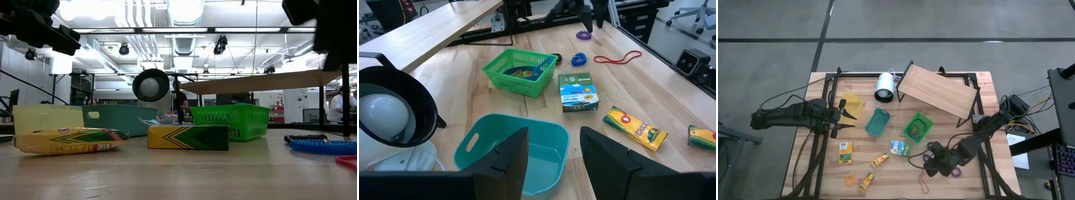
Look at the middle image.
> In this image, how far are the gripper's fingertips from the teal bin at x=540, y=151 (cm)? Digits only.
20.8
